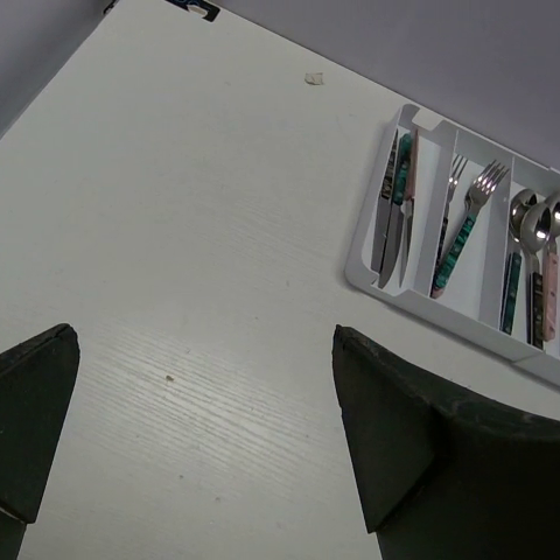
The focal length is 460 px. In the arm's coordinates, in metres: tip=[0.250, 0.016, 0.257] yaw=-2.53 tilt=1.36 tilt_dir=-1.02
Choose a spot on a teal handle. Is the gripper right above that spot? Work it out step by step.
Teal handle: at (447, 265)
Spot straight below the gripper: (132, 440)
Gap right in the image: about 0.319 m
Gap up in the image: about 0.189 m
Image right, in the arm's axes = (cos(yaw), sin(yaw)) = (cos(-2.53), sin(-2.53)) = (-0.819, -0.574)
Image up, in the arm's axes = (-sin(yaw), cos(yaw)) = (0.574, -0.819)
Move = gap right * image right + gap up * image up = 0.319 * (-0.819, -0.574) + 0.189 * (0.574, -0.819) = (-0.153, -0.338) m
New position = tip + move = (0.250, 0.016) + (-0.153, -0.338) = (0.097, -0.322) m
Length of the move = sqrt((-0.153)^2 + (-0.338)^2) = 0.371 m
Lined up (within 0.02 m)? 0.371 >= 0.02, so no
